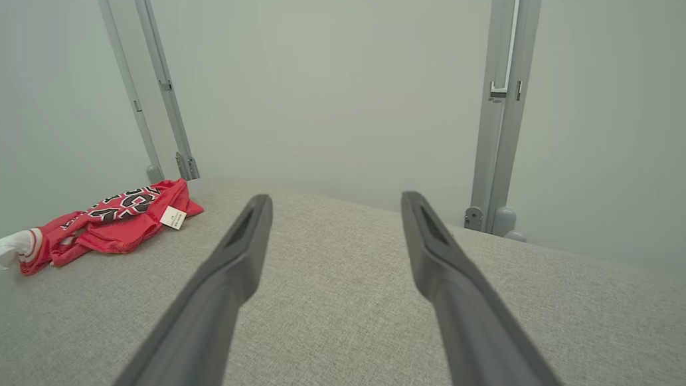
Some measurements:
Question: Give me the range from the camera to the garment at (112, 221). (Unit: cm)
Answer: 46 cm

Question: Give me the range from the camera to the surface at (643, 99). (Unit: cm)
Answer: 52 cm

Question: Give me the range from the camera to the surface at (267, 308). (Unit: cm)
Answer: 33 cm

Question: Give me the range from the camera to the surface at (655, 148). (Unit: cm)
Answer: 54 cm

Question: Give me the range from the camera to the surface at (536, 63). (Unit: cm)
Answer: 57 cm

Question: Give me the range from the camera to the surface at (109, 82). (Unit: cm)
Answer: 91 cm

